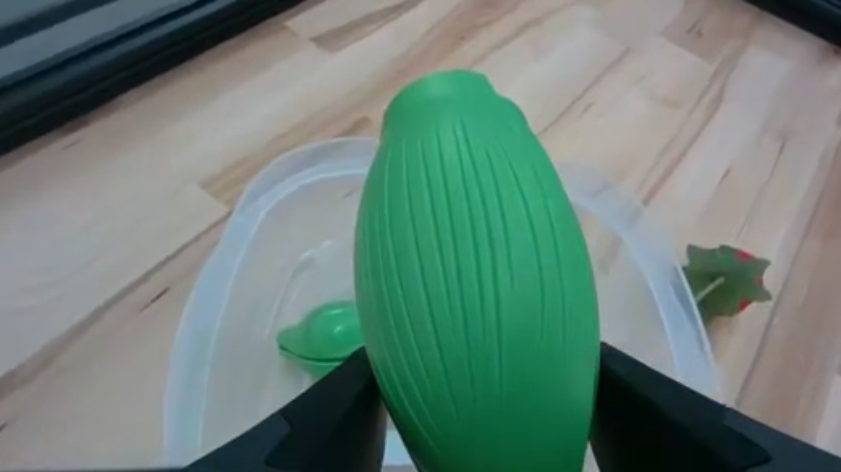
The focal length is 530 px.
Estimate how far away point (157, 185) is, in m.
0.240
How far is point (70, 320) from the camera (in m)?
0.200
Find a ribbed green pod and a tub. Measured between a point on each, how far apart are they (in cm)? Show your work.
Ribbed green pod: pixel (476, 288), depth ≈ 7.6 cm
Tub: pixel (235, 304), depth ≈ 17.5 cm
Difference across the image ≈ 7.3 cm
Depth difference = 17.5 − 7.6 = 9.9 cm
Straight-line distance = √(difference across the image² + depth difference²) = √(7.3² + 9.9²) = 12.3 cm
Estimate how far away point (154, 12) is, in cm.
27.9
